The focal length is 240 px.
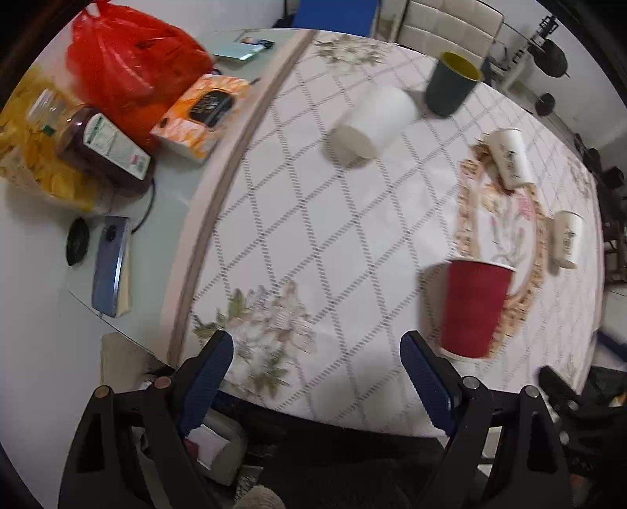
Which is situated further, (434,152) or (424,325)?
(434,152)

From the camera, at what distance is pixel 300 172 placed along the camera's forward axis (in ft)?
0.99

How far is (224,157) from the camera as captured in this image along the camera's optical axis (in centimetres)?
30.0

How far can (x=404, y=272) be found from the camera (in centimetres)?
28.2

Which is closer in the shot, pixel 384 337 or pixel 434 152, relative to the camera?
pixel 384 337

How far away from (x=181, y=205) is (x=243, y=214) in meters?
0.10

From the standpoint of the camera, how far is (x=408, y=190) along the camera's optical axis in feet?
0.97

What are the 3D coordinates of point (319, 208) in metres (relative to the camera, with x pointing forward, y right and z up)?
(0.294, 0.003, 0.072)

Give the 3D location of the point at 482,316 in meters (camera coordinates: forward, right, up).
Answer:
(0.210, 0.181, -0.056)

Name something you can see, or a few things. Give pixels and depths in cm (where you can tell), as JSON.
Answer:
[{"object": "red bag", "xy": [129, 67]}, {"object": "phone", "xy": [109, 262]}, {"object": "dark green cup", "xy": [451, 84], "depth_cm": 23.6}, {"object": "orange box", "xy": [199, 118], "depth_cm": 25.6}, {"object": "jar", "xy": [105, 149]}, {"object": "red ribbed paper cup", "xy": [473, 309], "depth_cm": 21.5}]

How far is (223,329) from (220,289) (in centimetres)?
5.0

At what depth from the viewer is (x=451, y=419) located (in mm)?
55

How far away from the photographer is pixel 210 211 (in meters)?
0.29

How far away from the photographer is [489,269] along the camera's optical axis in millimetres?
205

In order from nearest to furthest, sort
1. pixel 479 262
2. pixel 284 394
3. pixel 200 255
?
pixel 479 262
pixel 284 394
pixel 200 255

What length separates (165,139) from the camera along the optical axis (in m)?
0.26

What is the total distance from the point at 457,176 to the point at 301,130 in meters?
0.25

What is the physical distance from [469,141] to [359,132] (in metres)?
0.23
